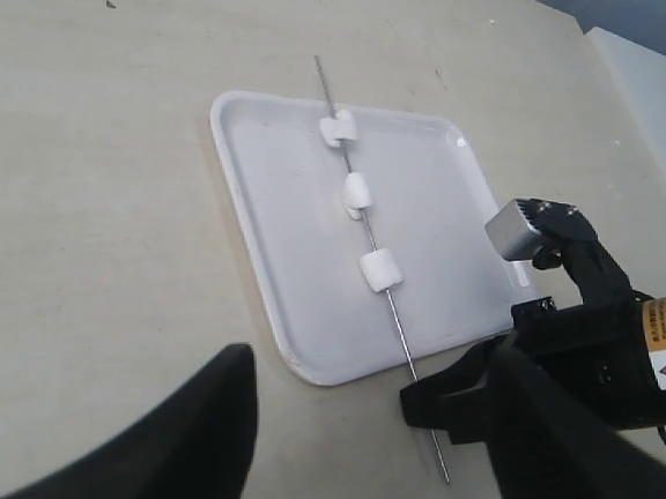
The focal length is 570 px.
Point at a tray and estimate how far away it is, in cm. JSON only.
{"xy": [288, 214], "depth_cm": 35.5}
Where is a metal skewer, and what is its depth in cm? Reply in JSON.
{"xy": [398, 322], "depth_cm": 37.1}
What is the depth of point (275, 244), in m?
0.339
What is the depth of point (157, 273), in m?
0.286
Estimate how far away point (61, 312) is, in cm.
25.1
